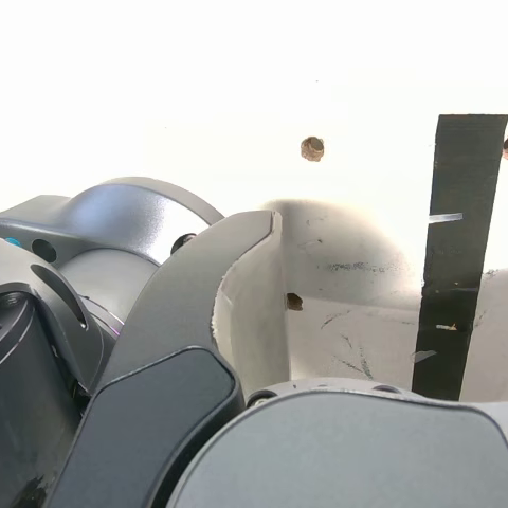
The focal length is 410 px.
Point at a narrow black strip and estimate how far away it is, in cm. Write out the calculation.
Location: (469, 140)
Edge pixels: (426, 249), (483, 258)
Apparent size = √((483 - 426)² + (258 - 249)²) = 58 px
Actual size ≈ 2.0 cm
Distance from the camera = focal length · actual size / apparent size = 410 · 2.0 / 58 = 14.1 cm
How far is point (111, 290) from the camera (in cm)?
14.6
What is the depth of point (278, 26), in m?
0.13
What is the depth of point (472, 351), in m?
0.17
